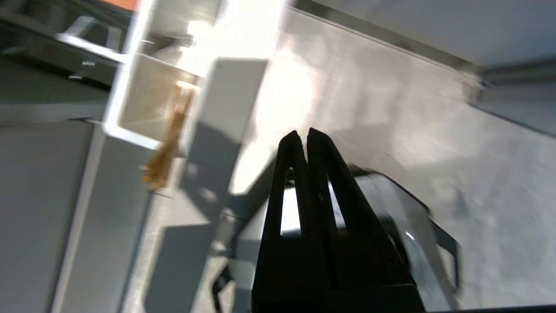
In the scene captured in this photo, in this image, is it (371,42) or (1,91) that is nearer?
(1,91)

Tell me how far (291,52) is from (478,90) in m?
0.538

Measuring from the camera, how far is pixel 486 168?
88.6 cm

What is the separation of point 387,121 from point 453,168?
0.242 meters

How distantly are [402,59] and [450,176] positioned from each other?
369 millimetres

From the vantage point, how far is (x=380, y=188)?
0.670 metres

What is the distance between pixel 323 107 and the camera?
0.883 metres

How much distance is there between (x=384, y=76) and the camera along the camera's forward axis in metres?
0.861

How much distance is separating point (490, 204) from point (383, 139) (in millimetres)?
380

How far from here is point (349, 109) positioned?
0.881 m

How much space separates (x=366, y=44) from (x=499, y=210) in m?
0.633

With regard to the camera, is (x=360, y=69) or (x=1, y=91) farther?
(x=360, y=69)

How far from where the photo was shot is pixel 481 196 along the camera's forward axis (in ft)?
2.955

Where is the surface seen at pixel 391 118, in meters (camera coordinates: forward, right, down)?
(0.879, 0.326, -0.110)

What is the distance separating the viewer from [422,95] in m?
0.863

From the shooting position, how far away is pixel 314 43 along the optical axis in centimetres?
85.6

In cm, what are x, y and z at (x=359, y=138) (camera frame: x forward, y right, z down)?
(89.1, 23.4, -5.3)

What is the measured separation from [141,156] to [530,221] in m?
1.085

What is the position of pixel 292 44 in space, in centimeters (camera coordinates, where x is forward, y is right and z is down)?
(85.8, 3.9, -31.3)

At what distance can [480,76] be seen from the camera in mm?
848
